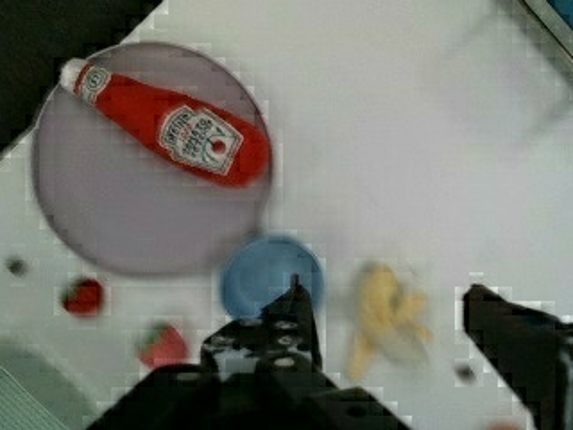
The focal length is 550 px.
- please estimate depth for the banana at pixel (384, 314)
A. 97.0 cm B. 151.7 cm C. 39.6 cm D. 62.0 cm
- D
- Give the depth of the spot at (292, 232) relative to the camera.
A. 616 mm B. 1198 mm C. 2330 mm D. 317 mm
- A
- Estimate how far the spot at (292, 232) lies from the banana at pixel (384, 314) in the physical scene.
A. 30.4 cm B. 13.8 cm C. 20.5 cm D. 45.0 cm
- B
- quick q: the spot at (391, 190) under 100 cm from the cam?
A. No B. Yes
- B
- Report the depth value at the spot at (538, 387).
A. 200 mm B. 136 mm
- B
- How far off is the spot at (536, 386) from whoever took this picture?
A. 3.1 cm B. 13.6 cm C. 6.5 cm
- B
